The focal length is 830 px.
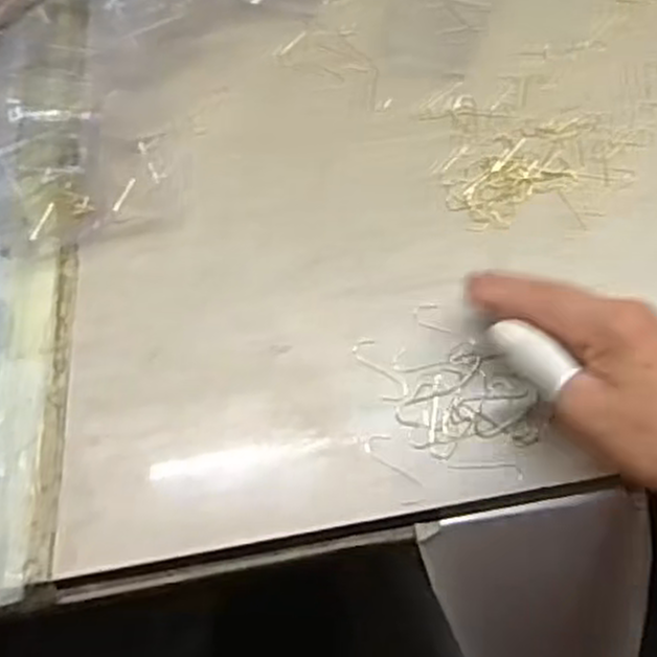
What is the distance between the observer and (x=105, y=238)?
53.4cm

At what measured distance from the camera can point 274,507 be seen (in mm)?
448

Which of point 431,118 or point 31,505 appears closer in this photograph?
point 31,505

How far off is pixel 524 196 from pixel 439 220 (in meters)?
0.055

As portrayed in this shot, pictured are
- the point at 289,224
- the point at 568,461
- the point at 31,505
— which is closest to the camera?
the point at 568,461

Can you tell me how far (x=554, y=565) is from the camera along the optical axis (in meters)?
0.461

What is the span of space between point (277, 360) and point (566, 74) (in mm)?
272

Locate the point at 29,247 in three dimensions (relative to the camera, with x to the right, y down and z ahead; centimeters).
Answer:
(-18.7, -5.4, 54.0)

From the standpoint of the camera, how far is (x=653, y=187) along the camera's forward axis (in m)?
0.481

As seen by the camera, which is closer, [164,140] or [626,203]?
[626,203]

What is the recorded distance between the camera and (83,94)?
586mm

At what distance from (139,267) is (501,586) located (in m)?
0.282

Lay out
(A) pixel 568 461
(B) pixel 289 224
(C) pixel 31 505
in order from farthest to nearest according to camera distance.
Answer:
1. (B) pixel 289 224
2. (C) pixel 31 505
3. (A) pixel 568 461

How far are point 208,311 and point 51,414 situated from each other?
10.2 cm

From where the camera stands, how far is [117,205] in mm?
542

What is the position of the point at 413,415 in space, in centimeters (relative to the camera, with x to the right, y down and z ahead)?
(4.7, 4.5, 44.9)

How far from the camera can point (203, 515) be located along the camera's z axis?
454 mm

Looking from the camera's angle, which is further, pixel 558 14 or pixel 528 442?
pixel 558 14

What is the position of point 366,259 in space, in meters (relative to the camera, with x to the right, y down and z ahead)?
(0.023, -0.042, 0.494)

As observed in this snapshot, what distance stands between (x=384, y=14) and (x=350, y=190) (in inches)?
6.01

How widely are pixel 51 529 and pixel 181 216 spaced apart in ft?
0.640

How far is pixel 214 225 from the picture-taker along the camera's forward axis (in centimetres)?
52.6

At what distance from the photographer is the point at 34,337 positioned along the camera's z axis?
0.514 meters
